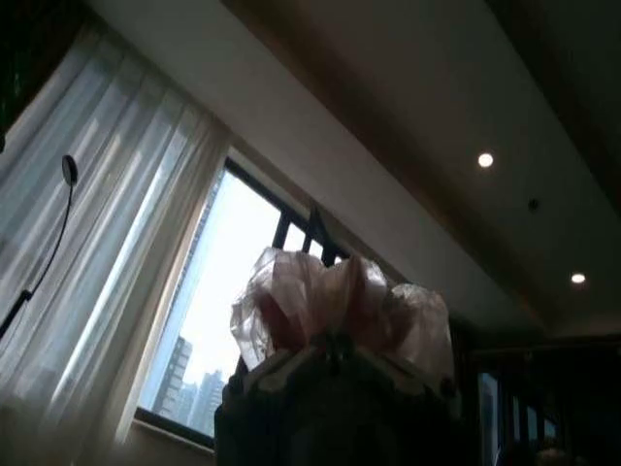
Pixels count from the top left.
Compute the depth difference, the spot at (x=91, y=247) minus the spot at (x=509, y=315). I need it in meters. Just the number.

-1.30

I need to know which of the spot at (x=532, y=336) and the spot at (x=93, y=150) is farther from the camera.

spot at (x=532, y=336)

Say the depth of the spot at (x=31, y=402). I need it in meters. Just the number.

1.77

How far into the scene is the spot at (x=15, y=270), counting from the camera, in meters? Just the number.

1.87

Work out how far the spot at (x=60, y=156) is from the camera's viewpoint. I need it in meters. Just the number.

2.12

